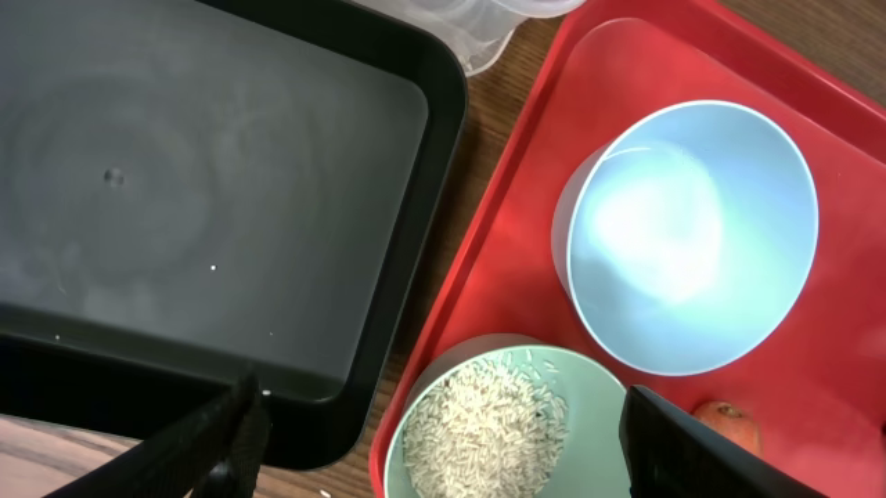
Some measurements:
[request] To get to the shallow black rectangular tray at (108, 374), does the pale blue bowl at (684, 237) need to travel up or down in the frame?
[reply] down
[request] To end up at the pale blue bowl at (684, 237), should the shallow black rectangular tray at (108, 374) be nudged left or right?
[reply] right
